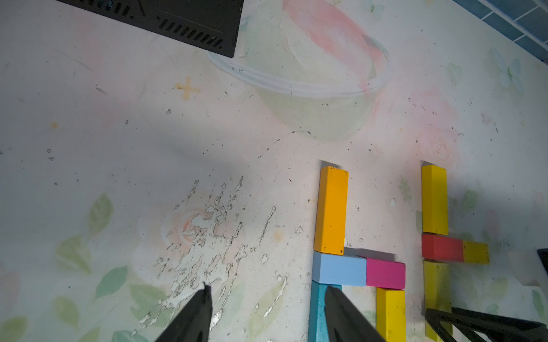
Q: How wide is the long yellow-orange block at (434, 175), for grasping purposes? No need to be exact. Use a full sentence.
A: In reality, the long yellow-orange block at (434, 175) is 4 cm wide.
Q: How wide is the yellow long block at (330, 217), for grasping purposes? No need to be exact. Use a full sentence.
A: In reality, the yellow long block at (330, 217) is 3 cm wide.
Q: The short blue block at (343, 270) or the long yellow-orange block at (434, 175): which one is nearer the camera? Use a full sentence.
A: Depth-wise, of the short blue block at (343, 270) and the long yellow-orange block at (434, 175), the nearer is the short blue block.
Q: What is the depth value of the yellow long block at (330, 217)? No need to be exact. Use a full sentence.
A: The range from the camera to the yellow long block at (330, 217) is 21 cm.
